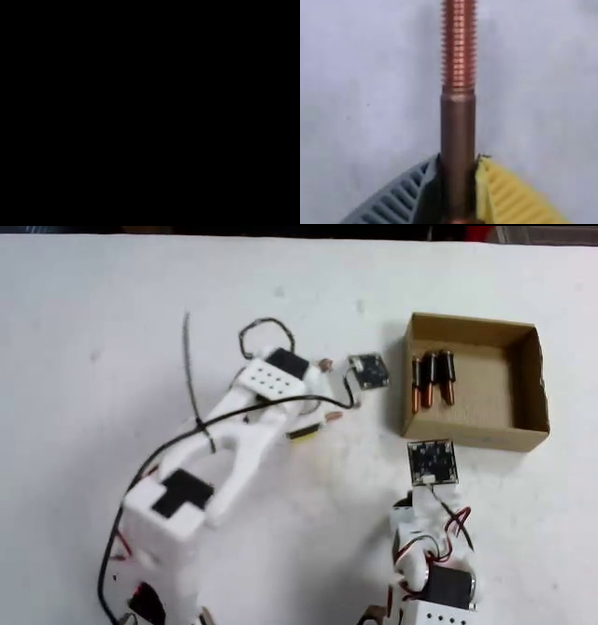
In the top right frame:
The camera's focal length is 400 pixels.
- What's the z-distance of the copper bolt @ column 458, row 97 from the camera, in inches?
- about 4.6 in
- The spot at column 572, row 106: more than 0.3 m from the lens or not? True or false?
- false
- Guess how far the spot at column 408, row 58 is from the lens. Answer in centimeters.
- about 13.7 cm
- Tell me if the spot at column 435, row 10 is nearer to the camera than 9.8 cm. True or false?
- false
